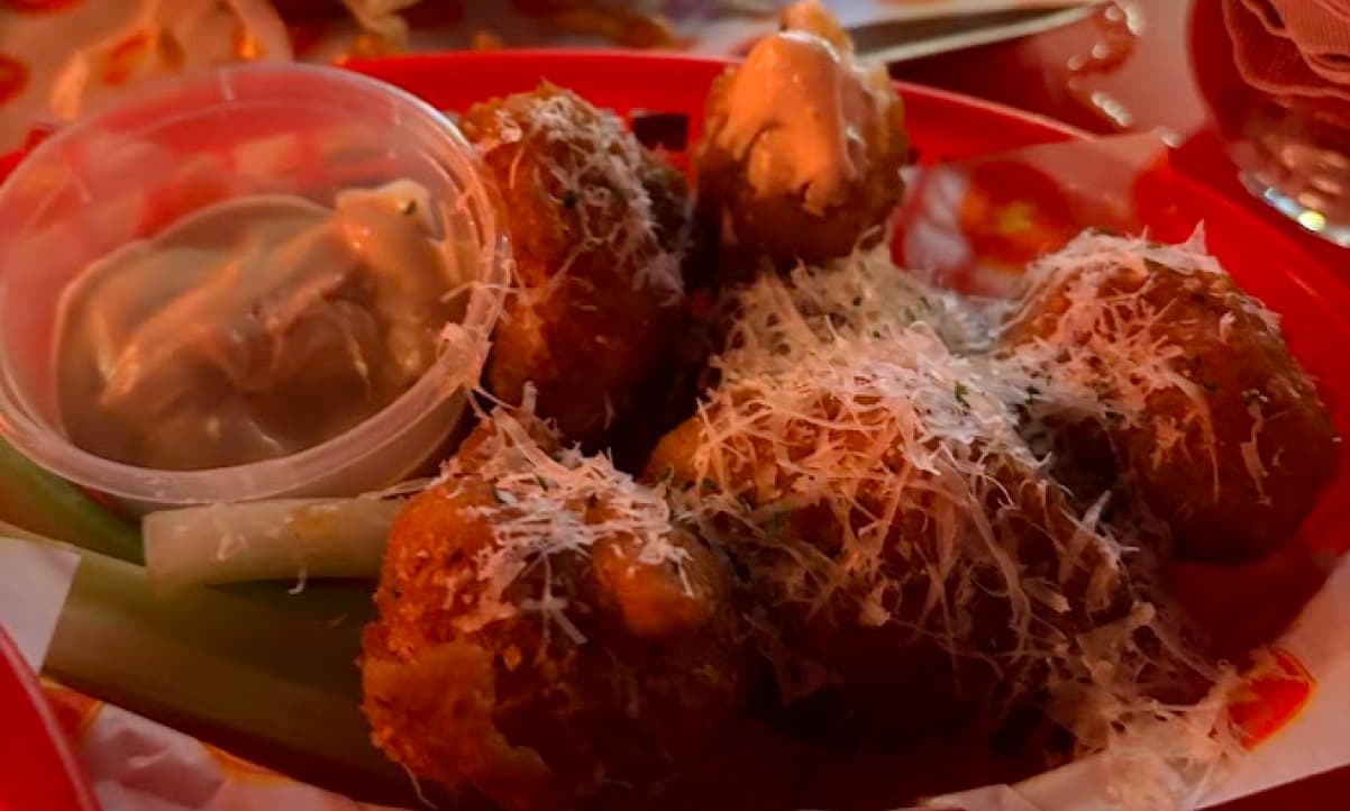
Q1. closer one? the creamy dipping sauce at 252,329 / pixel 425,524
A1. pixel 425,524

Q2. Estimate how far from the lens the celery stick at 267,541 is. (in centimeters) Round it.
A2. 29

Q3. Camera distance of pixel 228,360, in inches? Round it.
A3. 12

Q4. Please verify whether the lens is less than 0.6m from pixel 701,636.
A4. yes

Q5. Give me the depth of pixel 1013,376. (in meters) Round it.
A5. 0.30

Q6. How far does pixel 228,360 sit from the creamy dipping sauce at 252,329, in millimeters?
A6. 6

